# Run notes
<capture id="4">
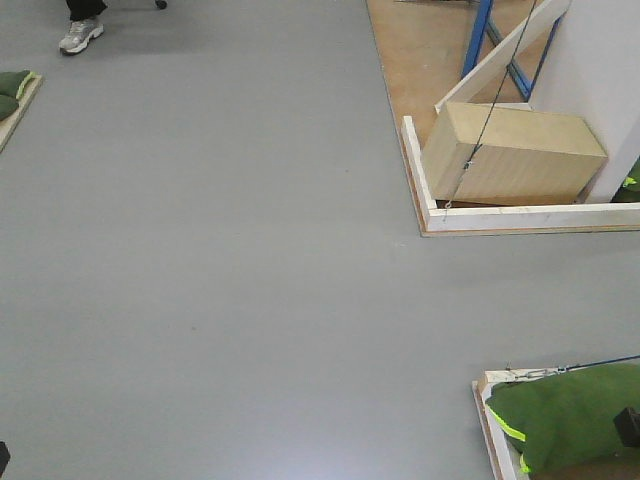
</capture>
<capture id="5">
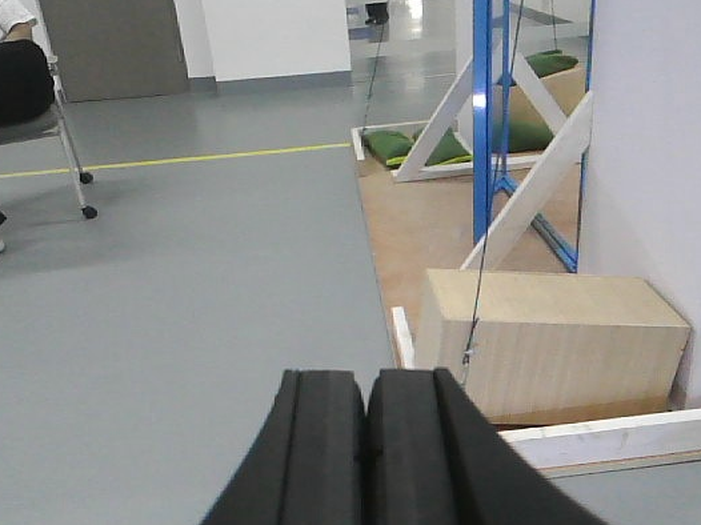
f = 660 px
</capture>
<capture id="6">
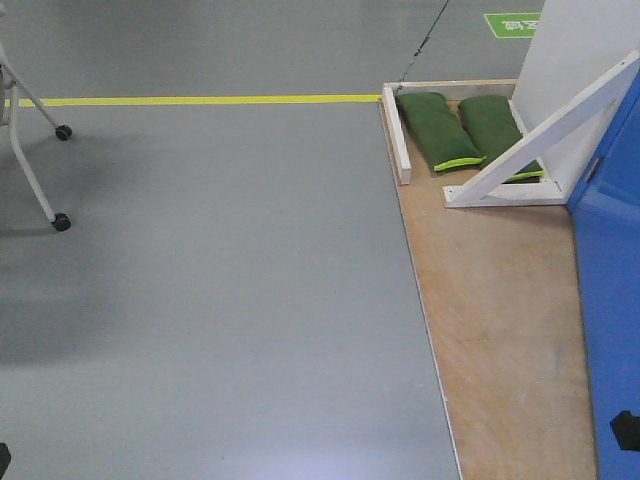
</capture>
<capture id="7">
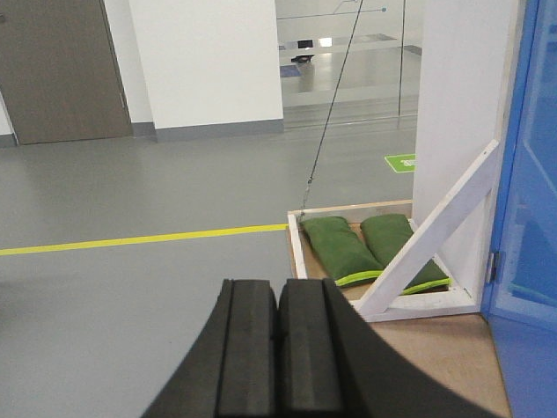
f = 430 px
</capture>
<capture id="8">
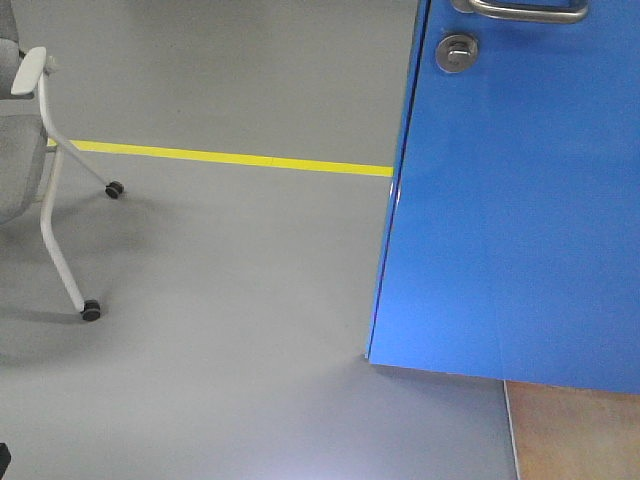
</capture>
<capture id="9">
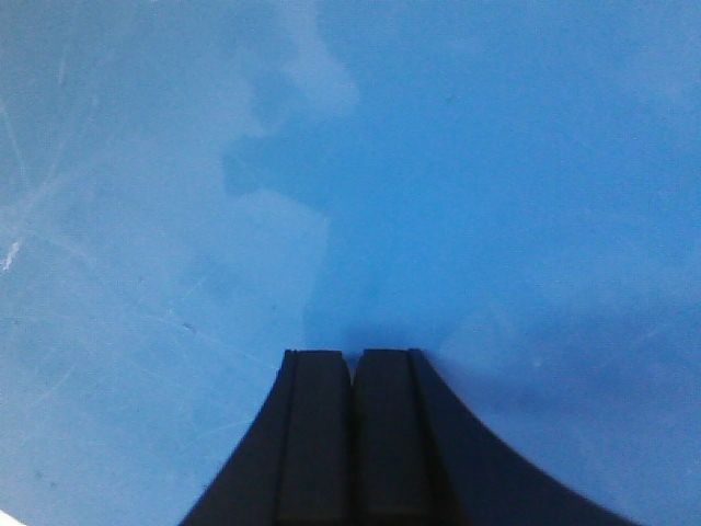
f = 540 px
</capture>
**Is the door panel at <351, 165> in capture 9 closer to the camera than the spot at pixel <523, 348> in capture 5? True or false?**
true

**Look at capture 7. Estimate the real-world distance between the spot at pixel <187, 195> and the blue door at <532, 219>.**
1.79 m

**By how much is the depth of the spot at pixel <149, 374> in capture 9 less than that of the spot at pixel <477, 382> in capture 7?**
1.05 m

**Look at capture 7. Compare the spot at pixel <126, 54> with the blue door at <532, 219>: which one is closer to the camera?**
the blue door at <532, 219>

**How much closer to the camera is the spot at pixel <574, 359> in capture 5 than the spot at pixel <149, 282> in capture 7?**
0.43 m

